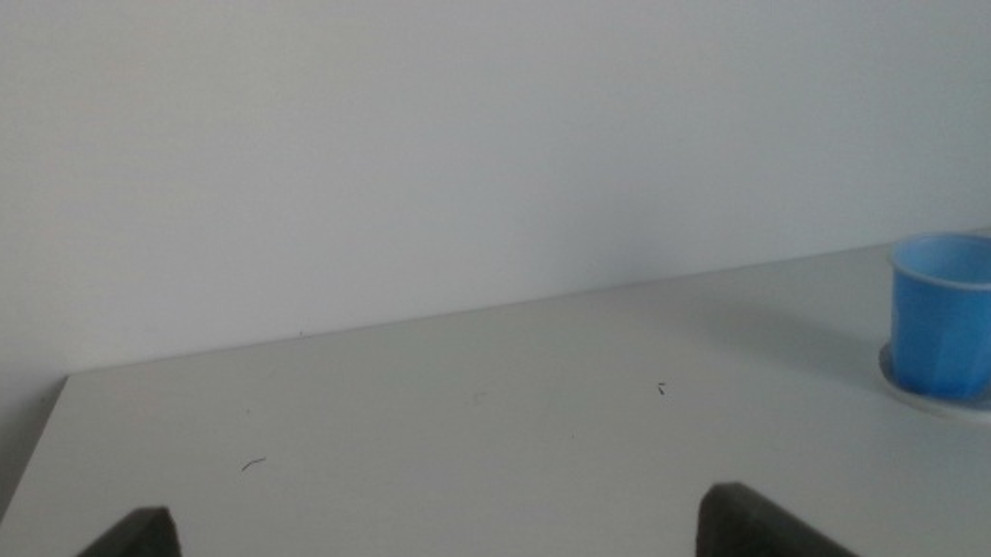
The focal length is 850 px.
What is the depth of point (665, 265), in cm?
67.4
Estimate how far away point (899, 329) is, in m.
0.504
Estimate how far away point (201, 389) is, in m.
0.615
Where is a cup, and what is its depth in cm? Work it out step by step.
Location: (950, 312)
Endpoints: (950, 233), (950, 401)
Span in the image = 401 - 233 = 168 px
Physical span ≈ 9.9 cm
Distance from the camera = focal length × physical span / span in the image = 850 × 9.9 / 168 = 50.1 cm
